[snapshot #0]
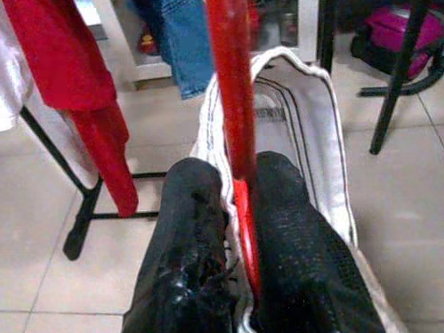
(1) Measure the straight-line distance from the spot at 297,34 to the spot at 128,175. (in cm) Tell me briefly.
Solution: About 79 cm.
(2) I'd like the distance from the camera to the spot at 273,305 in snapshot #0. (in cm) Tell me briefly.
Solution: About 6 cm from the camera.
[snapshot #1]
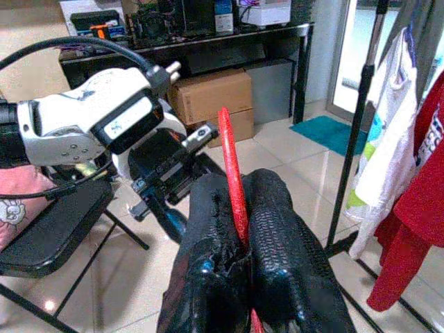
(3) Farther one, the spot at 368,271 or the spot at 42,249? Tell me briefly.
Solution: The spot at 368,271, I'd say.
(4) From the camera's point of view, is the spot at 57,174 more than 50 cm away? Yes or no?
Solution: Yes.
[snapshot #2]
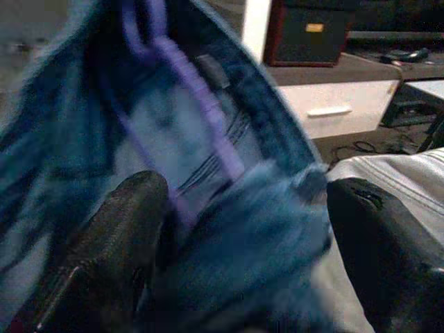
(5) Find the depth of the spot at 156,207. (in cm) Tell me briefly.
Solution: Roughly 9 cm.
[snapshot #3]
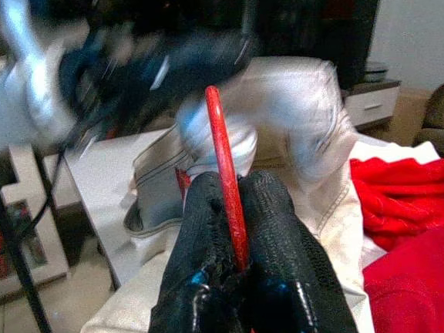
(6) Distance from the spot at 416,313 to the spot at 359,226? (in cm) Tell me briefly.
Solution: Around 12 cm.
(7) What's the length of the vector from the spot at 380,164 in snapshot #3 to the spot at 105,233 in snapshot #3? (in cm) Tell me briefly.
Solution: About 44 cm.
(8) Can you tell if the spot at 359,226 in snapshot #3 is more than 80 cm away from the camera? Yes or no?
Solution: No.
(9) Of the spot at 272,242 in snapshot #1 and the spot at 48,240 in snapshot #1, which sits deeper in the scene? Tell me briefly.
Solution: My answer is the spot at 48,240 in snapshot #1.
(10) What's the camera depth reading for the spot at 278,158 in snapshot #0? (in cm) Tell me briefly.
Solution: Roughly 9 cm.
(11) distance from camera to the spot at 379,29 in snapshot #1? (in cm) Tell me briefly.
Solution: Roughly 68 cm.
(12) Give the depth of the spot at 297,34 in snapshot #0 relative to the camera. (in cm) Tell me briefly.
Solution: The spot at 297,34 in snapshot #0 sits about 121 cm away.
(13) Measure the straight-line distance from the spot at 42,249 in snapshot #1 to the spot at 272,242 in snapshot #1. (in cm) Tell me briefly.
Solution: Best guess: 93 cm.
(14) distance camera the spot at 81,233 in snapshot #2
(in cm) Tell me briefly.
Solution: The spot at 81,233 in snapshot #2 sits about 6 cm away.
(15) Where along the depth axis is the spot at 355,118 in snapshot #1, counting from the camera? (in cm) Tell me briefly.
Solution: The camera is 77 cm from the spot at 355,118 in snapshot #1.
